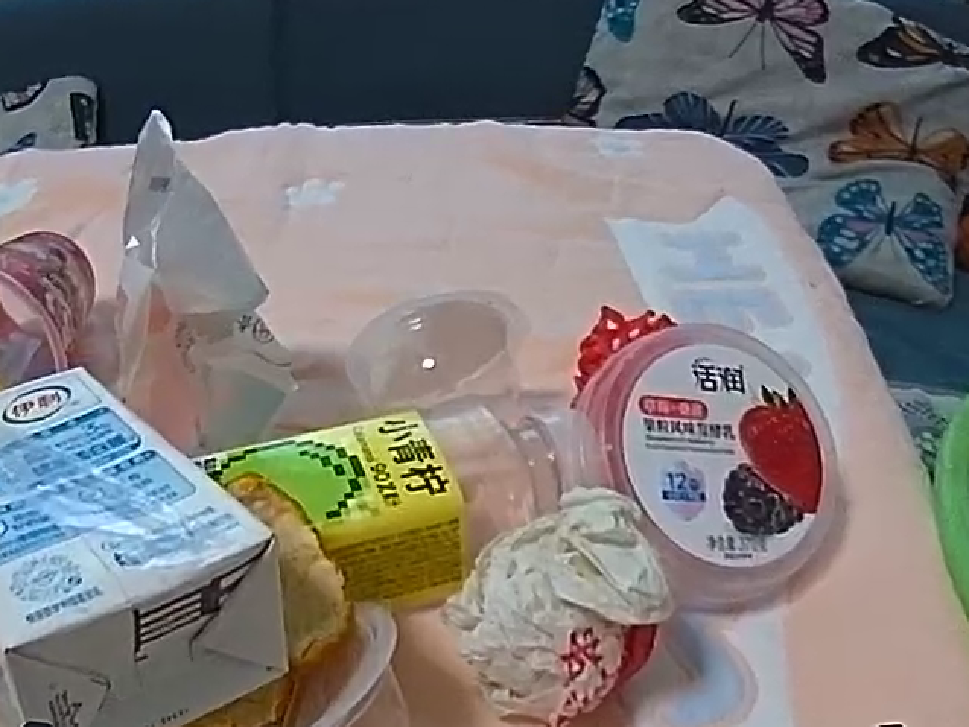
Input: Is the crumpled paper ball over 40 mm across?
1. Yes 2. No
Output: 1
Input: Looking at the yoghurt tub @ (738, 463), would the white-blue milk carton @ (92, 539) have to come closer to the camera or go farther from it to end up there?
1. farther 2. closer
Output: 1
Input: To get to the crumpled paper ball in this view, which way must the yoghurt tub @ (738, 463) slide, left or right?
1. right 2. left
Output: 2
